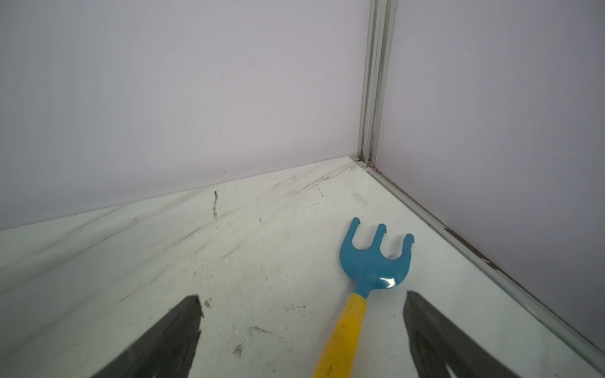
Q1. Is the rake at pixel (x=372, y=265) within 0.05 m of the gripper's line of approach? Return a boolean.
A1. false

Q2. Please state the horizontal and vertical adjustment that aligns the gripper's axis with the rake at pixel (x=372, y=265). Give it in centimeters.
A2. 7.4 cm right / 7.7 cm down

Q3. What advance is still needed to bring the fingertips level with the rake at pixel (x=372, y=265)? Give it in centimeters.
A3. 9.7 cm

